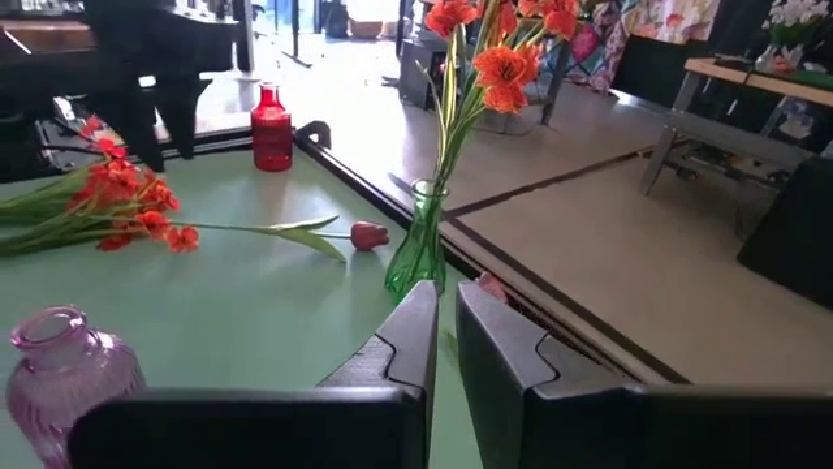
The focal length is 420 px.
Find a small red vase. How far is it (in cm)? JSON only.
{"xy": [270, 130], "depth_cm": 62.7}
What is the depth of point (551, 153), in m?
3.210
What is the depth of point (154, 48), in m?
0.335
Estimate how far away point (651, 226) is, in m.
2.445
